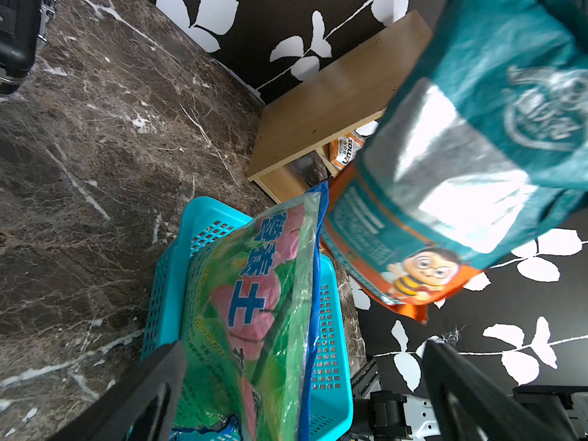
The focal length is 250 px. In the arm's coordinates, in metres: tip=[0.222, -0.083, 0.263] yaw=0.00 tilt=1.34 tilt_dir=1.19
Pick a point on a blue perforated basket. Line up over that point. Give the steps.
Blue perforated basket: at (209, 219)
Going straight down, the gripper lands at: (46, 388)
Offset right in the image ≈ 0.039 m
Offset up in the image ≈ 0.145 m
Image right, in the arm's axes = (cos(yaw), sin(yaw)) = (cos(0.00), sin(0.00)) = (1.000, 0.000)
Image up, in the arm's axes = (-sin(yaw), cos(yaw)) = (0.000, 1.000)
Move = offset right × image right + offset up × image up = 0.039 × (1.000, 0.000) + 0.145 × (0.000, 1.000) = (0.039, 0.145) m
Target = tip + move = (0.222, -0.083) + (0.039, 0.145) = (0.261, 0.062) m
Distance to move = √(0.039² + 0.145²) = 0.150 m
Lined up before moving (within 0.02 m)? 0.150 ≥ 0.02, so no
